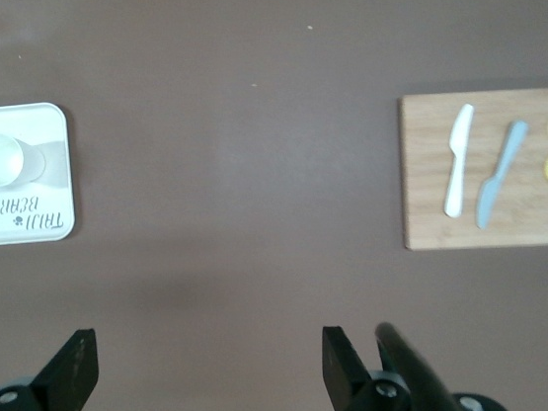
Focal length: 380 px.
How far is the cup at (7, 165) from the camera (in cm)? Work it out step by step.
Physical size ≈ 7.5 cm
Endpoints: (7, 135), (7, 185)
Size in the image = 185 - 135 = 50 px
Distance from the camera = focal length × physical size / size in the image = 380 × 7.5 / 50 = 57.0 cm
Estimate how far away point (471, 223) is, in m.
0.586
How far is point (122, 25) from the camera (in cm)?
61.2
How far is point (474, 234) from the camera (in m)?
0.586
